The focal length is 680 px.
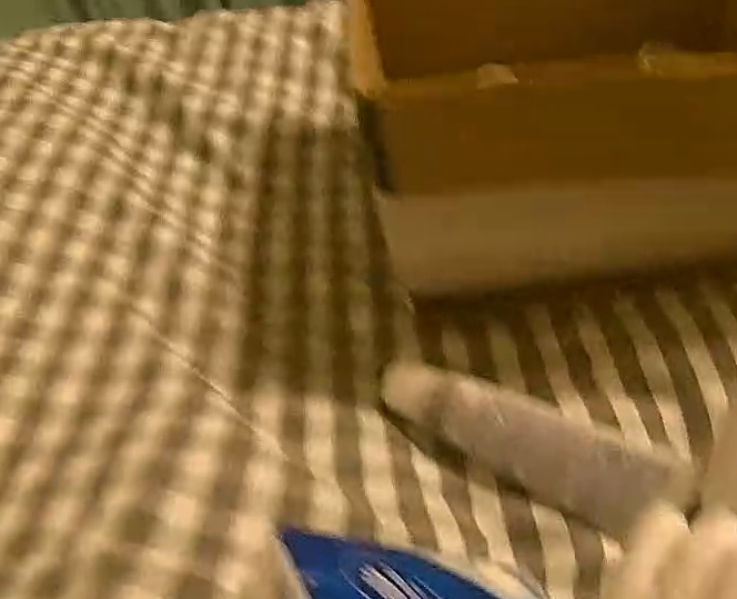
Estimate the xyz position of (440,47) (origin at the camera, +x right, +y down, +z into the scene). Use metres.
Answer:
(0.038, -0.148, 0.377)

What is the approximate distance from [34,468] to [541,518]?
15.6 centimetres

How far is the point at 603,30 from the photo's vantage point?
1.209 feet

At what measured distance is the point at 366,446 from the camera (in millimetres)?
222

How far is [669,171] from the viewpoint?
8.78 inches

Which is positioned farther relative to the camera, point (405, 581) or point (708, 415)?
point (708, 415)

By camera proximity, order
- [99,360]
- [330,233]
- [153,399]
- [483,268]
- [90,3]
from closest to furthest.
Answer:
[153,399]
[99,360]
[483,268]
[330,233]
[90,3]

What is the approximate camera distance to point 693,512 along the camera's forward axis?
17.4 centimetres

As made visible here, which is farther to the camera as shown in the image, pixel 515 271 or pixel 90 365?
pixel 515 271

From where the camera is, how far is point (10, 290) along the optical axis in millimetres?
247

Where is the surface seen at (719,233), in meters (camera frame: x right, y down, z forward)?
(0.135, -0.032, 0.244)

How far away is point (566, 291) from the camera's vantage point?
0.883ft

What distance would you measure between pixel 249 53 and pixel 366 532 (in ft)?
1.08

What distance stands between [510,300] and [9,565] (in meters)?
0.21

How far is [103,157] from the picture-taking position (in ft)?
1.05

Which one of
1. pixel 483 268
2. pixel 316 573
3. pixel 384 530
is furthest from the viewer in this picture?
pixel 483 268

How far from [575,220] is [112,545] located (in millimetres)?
186

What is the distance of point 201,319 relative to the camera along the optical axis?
0.882ft

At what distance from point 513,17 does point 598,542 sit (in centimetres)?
29.7

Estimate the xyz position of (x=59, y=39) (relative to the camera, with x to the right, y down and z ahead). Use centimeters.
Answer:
(-19.5, -17.8, 38.8)

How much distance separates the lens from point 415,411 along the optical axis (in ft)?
0.77
